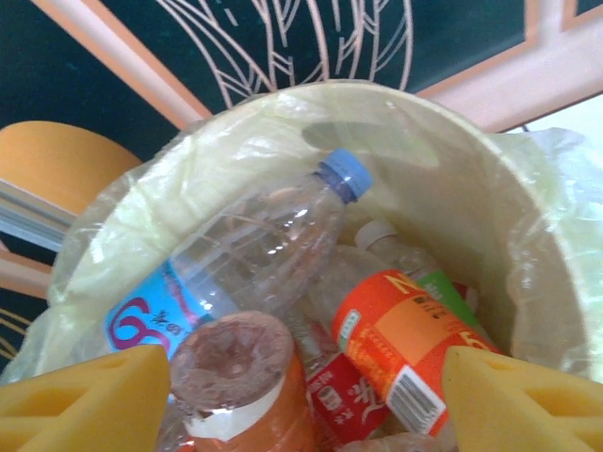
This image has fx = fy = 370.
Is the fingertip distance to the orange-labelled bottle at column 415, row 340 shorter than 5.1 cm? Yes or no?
No.
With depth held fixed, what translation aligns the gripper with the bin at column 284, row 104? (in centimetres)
left 1.1 / up 4.1
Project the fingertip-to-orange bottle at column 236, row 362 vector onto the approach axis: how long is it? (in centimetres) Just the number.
4.6
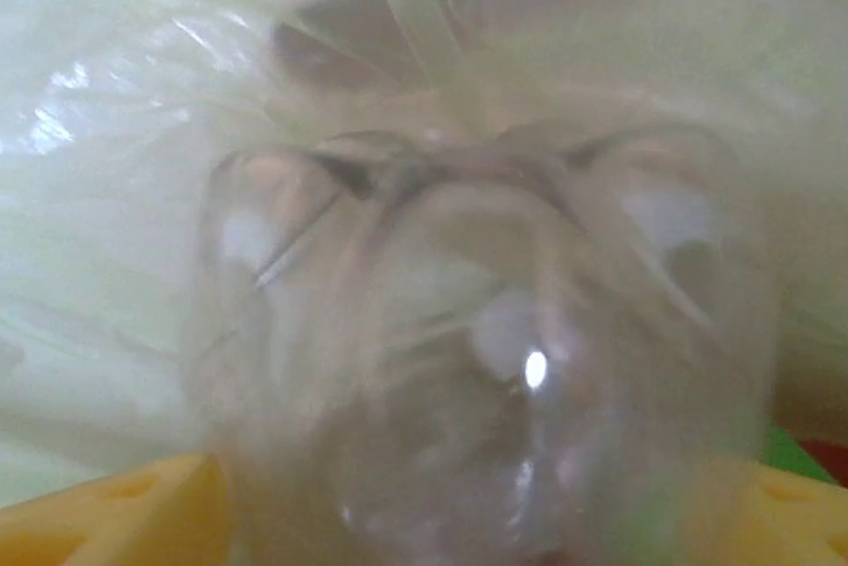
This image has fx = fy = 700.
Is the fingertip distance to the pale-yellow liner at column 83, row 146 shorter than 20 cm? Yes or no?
Yes.
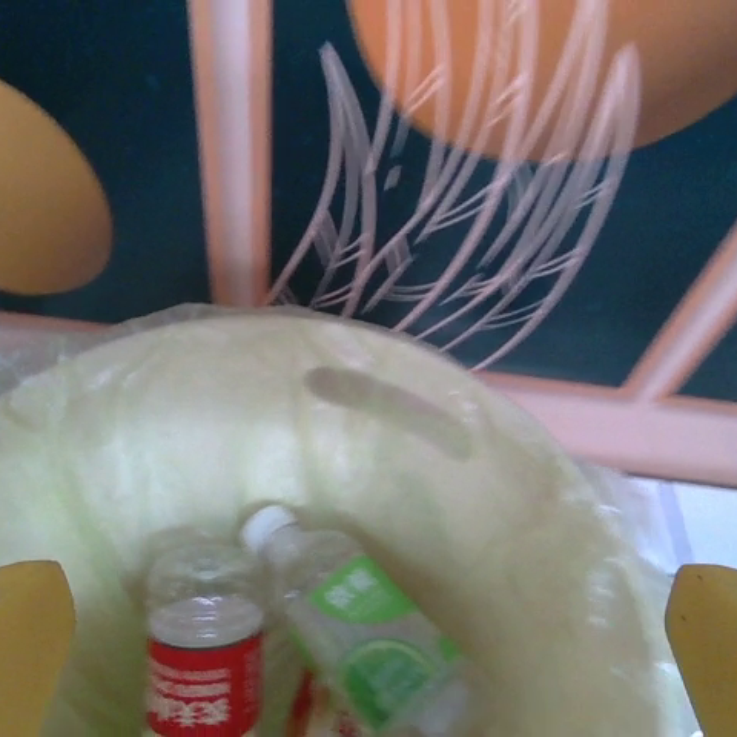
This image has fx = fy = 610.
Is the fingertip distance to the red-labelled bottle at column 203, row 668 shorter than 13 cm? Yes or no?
No.
